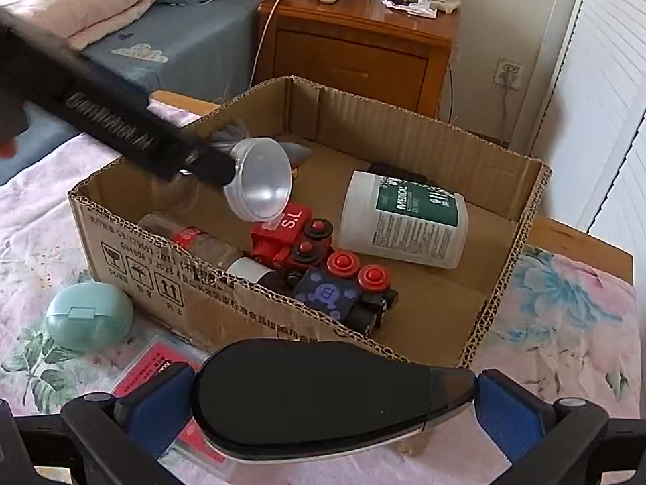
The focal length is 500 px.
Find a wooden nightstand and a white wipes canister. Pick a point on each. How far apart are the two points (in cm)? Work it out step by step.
Wooden nightstand: pixel (361, 45), depth ≈ 110.4 cm
White wipes canister: pixel (408, 220), depth ≈ 32.0 cm
Gap across the image ≈ 47.0 cm
Depth gap = 110.4 − 32.0 = 78.4 cm
Total distance = √(gap across the image² + depth gap²) = √(47.0² + 78.4²) = 91.4 cm
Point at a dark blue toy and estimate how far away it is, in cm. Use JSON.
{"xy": [334, 297], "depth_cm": 28.5}
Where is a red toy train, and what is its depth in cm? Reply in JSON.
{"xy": [301, 247], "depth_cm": 30.9}
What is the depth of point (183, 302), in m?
0.274
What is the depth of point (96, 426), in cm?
7.8
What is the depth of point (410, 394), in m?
0.126
